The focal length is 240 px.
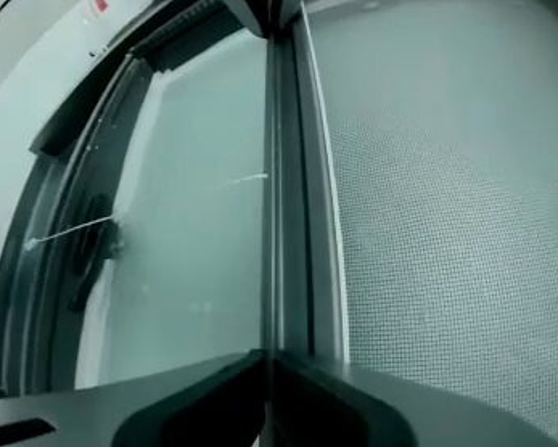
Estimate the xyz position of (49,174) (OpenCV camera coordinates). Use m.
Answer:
(-0.896, -0.203, 0.725)

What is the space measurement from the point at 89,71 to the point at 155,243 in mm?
566

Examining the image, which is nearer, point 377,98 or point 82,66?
point 377,98

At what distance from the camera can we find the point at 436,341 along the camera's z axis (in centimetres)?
13.2

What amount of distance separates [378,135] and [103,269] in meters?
0.372

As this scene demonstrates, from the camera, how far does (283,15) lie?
178 millimetres

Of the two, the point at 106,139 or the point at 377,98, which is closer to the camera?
the point at 377,98

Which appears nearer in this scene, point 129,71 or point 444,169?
point 444,169

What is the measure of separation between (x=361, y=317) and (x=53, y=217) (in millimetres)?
391

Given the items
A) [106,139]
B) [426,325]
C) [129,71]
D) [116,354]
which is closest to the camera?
[426,325]

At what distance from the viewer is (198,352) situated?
0.186 metres

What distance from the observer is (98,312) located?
0.898 feet

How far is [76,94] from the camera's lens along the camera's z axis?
1.678 ft

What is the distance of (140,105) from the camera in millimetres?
412

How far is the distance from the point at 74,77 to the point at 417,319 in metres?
1.304

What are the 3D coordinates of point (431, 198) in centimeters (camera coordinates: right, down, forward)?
(11.5, -1.9, 16.6)

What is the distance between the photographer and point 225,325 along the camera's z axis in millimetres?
179

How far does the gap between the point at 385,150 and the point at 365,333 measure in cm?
14.8

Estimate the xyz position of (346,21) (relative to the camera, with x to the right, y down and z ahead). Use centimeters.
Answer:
(9.8, -29.1, 28.9)

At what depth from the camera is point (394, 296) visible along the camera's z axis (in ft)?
0.503

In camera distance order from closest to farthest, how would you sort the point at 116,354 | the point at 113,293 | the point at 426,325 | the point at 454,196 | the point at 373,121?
the point at 426,325 → the point at 454,196 → the point at 373,121 → the point at 116,354 → the point at 113,293

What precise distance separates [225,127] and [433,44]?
26.9cm

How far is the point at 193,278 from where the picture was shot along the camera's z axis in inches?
8.93
